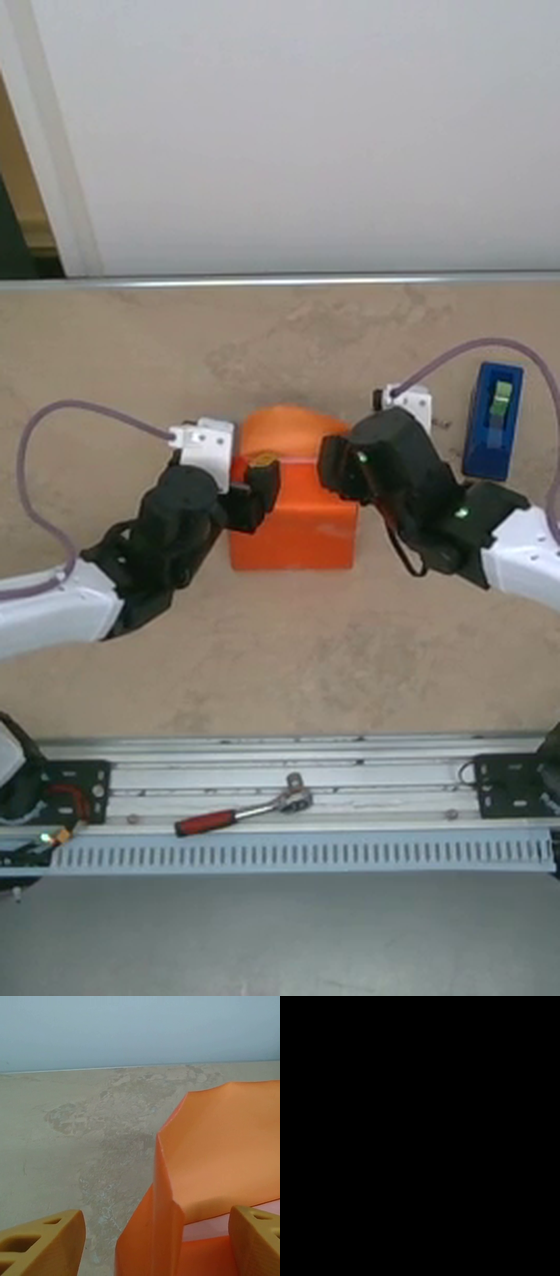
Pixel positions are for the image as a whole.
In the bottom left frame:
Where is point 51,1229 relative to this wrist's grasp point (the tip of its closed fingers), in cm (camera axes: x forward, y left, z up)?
(-1.8, 3.5, 0.3)

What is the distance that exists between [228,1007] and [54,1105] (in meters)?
0.474

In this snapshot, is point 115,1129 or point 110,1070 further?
point 110,1070

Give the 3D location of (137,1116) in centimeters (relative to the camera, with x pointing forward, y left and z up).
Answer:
(38.4, 0.4, 3.2)

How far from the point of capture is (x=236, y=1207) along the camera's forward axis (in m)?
0.086

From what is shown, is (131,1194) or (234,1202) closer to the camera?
(234,1202)

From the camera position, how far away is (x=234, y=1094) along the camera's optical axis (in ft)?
0.318

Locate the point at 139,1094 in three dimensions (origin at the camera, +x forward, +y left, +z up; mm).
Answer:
(432, 1, 79)

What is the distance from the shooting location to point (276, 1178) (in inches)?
4.10

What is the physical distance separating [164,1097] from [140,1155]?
15.4 centimetres

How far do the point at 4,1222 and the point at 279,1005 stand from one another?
749 millimetres

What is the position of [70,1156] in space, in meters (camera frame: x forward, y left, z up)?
(0.313, 0.094, -0.027)

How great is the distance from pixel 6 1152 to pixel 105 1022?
1.122 feet

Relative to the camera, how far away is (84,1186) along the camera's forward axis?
0.280m

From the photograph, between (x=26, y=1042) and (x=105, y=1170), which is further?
(x=26, y=1042)

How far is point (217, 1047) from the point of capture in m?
0.616

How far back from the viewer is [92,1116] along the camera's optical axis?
14.74 inches

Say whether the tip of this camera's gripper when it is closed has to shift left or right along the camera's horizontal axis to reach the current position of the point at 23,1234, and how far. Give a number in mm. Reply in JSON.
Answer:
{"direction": "left", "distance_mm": 44}

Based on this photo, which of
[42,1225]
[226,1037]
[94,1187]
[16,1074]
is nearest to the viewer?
[42,1225]

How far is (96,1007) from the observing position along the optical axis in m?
0.470

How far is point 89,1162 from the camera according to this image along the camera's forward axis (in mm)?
308

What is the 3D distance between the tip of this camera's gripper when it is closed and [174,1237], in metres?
0.028

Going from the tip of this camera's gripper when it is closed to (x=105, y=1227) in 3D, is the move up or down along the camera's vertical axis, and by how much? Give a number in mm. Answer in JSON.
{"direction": "down", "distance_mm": 65}

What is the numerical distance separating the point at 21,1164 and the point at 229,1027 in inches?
22.81

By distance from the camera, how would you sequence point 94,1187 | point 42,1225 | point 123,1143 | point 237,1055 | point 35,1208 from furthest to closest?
point 237,1055
point 123,1143
point 94,1187
point 35,1208
point 42,1225

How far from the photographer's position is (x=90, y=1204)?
265 mm

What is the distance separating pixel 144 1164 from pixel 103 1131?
88 millimetres
